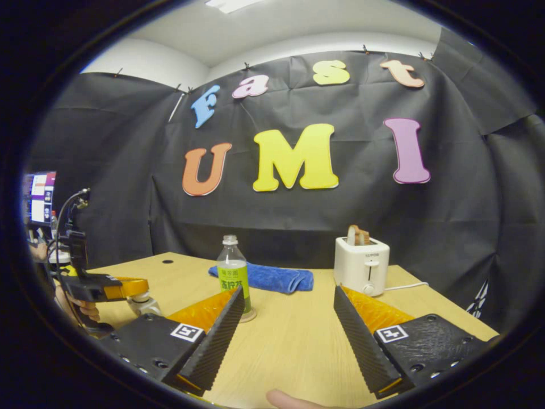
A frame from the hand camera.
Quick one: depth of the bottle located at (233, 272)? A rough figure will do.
The depth is 32 centimetres.
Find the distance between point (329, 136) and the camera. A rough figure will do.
Estimated at 66 centimetres.
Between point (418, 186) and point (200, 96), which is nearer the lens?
Point (418, 186) is the nearer one.
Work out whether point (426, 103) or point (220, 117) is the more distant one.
Point (220, 117).
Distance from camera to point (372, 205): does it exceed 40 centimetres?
yes
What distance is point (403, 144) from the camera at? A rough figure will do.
Its depth is about 50 centimetres.
